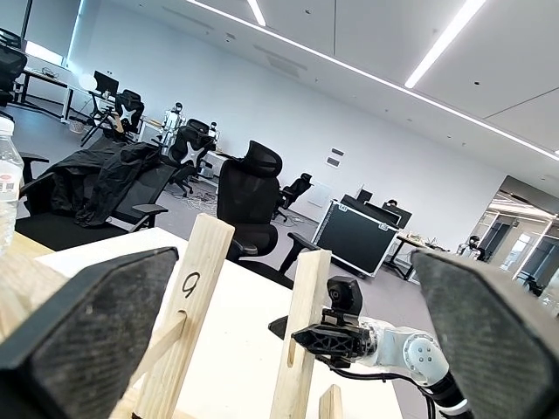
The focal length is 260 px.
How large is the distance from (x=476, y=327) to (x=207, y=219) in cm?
20.6

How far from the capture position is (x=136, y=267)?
72mm

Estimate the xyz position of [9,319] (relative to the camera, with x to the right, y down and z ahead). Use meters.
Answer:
(-0.336, 0.107, 0.312)

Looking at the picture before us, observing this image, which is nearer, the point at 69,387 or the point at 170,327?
the point at 69,387

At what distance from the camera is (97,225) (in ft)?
3.646

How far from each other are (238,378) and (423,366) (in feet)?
0.858

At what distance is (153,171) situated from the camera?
3.980 feet

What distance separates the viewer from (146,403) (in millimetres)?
244

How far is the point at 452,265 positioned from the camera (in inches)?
2.81

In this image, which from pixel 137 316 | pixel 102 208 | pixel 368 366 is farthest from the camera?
pixel 102 208

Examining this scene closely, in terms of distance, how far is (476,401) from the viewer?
61mm

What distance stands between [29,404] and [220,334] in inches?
18.33

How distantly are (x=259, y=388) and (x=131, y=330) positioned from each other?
0.403 metres

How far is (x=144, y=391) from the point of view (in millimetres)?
244

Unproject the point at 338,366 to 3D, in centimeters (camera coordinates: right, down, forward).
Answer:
(5.5, 15.0, 29.4)

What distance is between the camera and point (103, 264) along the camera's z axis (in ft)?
0.214

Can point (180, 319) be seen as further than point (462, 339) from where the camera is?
Yes

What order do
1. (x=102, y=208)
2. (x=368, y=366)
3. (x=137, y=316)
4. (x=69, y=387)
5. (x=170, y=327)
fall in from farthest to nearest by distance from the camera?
1. (x=102, y=208)
2. (x=368, y=366)
3. (x=170, y=327)
4. (x=137, y=316)
5. (x=69, y=387)

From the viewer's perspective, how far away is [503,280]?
60 millimetres

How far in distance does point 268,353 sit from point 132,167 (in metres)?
1.032

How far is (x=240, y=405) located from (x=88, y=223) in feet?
3.554

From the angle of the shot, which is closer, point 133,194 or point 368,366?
point 368,366

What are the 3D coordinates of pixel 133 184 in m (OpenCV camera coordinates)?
(-0.685, -0.203, 1.169)
